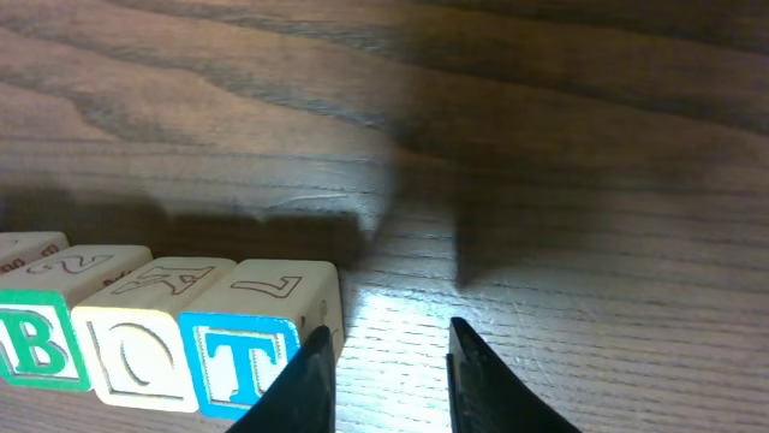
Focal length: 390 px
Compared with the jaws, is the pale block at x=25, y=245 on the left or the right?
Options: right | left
left

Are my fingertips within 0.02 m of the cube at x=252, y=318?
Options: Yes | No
No

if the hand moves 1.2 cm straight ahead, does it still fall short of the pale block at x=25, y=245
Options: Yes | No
Yes

